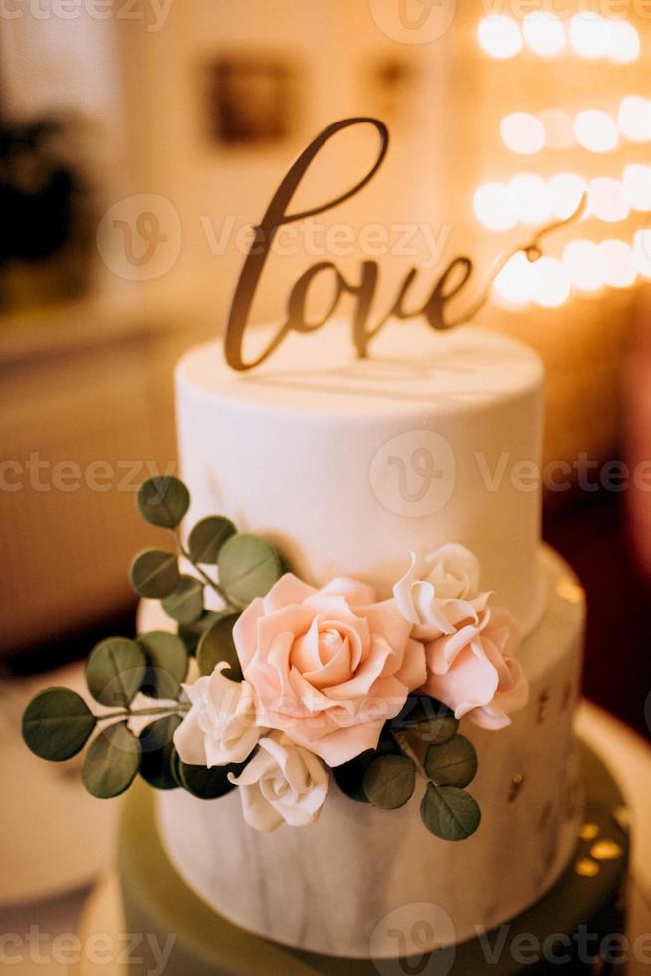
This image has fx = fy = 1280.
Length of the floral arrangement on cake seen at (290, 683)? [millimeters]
Taking its longest dimension, the floral arrangement on cake seen at (290, 683) measures about 185 mm.
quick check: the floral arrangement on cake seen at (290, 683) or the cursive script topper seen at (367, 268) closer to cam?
In the comparison between the floral arrangement on cake seen at (290, 683) and the cursive script topper seen at (367, 268), the closer to the camera is the floral arrangement on cake.
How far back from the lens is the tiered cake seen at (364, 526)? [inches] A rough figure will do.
The depth of the tiered cake seen at (364, 526) is 21 in.
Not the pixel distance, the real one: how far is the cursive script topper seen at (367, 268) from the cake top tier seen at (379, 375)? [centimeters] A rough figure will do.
The distance separating the cursive script topper seen at (367, 268) and the cake top tier seen at (379, 375) is roughly 5 cm.
